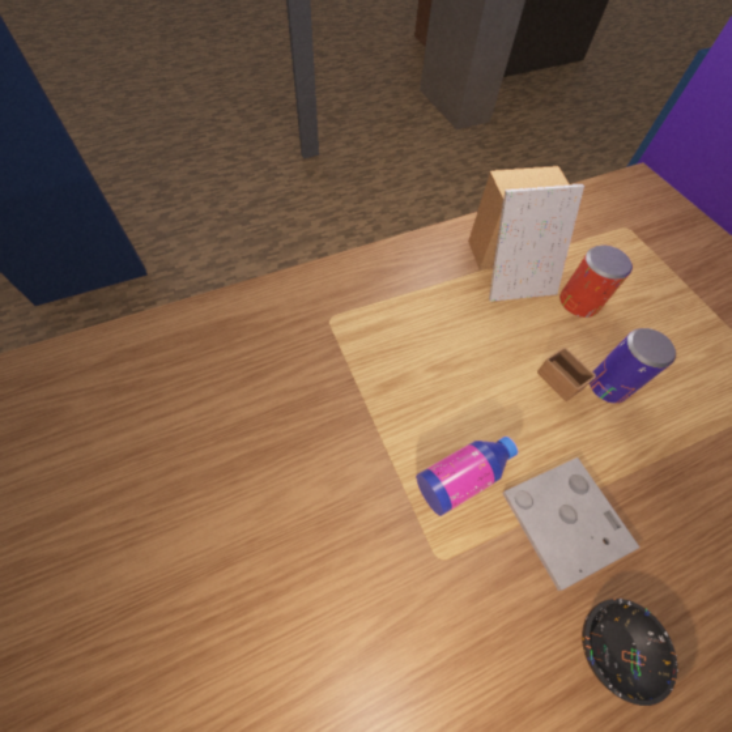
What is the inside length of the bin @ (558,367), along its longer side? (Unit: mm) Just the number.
61

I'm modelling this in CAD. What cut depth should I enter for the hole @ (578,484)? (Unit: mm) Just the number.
8

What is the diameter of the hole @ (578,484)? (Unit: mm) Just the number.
29

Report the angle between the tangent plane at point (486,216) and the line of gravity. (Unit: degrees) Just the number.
0

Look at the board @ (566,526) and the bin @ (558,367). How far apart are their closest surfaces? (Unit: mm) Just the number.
97

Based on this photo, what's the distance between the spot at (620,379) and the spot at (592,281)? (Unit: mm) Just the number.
171

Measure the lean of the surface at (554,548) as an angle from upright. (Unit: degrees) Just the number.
90

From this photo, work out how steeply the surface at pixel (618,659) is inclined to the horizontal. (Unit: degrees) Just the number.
0

